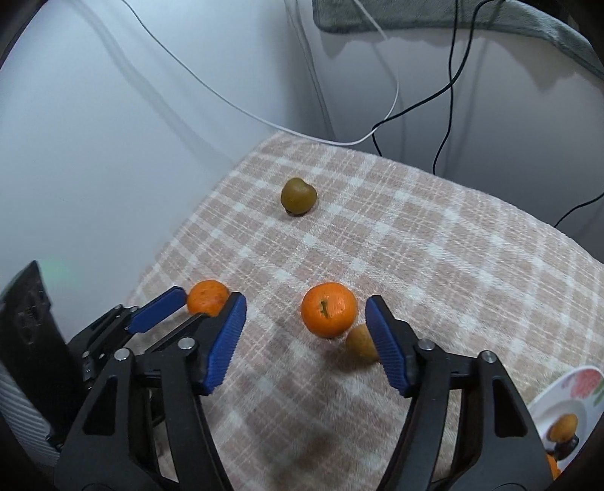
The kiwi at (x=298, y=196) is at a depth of 203 mm.
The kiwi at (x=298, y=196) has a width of 32 mm.
